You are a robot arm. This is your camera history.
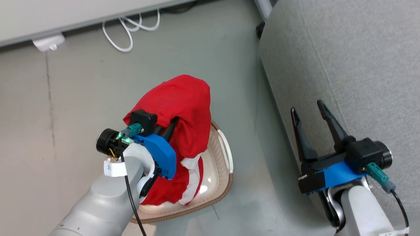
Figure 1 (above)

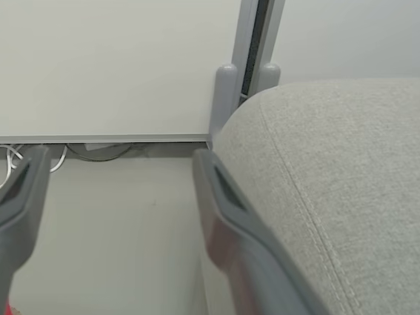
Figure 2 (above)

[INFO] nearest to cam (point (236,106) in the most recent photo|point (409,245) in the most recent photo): Point (409,245) in the most recent photo
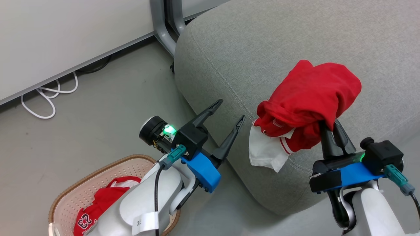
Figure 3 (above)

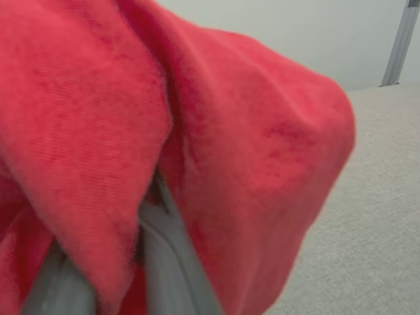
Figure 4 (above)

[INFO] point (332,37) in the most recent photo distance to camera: 44.8 inches
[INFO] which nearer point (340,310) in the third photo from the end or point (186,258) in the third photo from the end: Point (340,310) in the third photo from the end
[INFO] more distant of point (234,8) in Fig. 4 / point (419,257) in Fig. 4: Point (234,8) in Fig. 4
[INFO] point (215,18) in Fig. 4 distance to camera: 34.8 inches
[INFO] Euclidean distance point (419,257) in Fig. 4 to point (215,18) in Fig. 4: 27.6 inches
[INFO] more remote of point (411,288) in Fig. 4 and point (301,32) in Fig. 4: Point (301,32) in Fig. 4
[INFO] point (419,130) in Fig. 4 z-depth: 22.1 inches
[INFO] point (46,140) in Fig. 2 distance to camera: 29.3 inches
